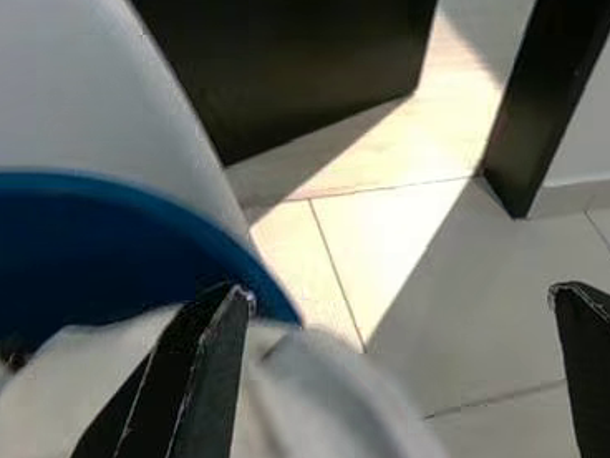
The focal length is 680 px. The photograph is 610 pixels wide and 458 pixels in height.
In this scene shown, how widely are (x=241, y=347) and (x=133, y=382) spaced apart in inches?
1.00

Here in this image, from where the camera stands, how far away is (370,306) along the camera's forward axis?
1.103 metres

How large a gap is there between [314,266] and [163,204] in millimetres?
806

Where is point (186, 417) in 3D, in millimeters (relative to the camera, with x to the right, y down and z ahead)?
(-14, 22, 80)

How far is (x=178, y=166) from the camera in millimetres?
454

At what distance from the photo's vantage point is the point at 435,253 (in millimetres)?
1190

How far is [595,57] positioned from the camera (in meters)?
1.014

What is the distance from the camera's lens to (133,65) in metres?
0.437

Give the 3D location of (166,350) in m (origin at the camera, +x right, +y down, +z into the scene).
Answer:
(-0.018, 0.016, 0.091)

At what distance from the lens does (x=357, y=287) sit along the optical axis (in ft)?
3.708

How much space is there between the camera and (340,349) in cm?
26.9

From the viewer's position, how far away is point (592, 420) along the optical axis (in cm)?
9.3

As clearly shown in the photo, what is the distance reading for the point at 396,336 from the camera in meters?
1.062

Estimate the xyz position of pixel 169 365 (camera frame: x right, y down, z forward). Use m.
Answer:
(-0.017, 0.018, 0.088)
